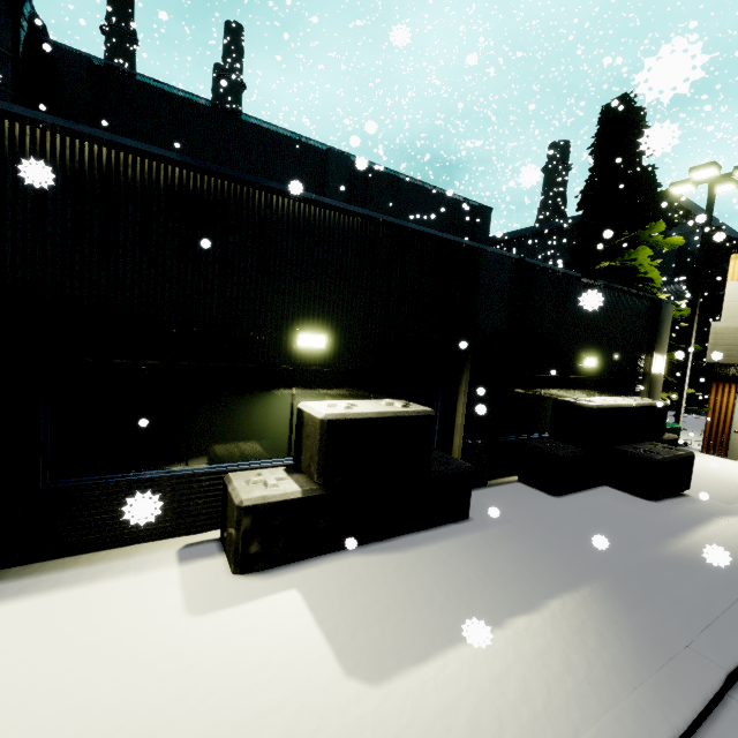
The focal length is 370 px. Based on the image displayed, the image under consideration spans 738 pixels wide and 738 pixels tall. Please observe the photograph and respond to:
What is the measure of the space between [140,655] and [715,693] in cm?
529

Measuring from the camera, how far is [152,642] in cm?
342

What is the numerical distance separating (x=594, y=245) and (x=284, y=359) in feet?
50.4

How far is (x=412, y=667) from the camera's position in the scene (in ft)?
11.1

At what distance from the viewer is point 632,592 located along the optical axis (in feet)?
15.7

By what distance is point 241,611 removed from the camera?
153 inches

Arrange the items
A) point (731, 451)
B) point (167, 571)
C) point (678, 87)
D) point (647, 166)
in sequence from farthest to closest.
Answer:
point (647, 166) → point (731, 451) → point (167, 571) → point (678, 87)

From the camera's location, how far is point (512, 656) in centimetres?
360

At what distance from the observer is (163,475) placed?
497 cm

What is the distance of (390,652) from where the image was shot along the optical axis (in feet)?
11.6

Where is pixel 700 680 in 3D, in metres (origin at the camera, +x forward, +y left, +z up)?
(3.46, -3.11, -2.93)

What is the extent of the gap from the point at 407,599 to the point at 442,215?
16309 mm

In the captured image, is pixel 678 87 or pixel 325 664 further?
pixel 325 664

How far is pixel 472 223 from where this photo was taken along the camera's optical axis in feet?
59.1

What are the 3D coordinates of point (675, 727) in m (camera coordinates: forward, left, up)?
(3.00, -2.49, -2.91)

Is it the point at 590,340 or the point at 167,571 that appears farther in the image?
the point at 590,340

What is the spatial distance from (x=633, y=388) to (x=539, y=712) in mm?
11176

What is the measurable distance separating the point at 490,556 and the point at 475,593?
95 cm

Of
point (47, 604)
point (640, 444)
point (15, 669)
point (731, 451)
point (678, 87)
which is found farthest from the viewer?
point (731, 451)

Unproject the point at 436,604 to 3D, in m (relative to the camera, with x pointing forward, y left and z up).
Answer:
(4.22, -0.77, -2.70)

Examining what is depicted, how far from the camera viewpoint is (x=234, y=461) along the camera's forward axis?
5535mm

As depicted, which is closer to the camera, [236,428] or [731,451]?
[236,428]

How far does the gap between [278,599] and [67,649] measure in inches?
73.4
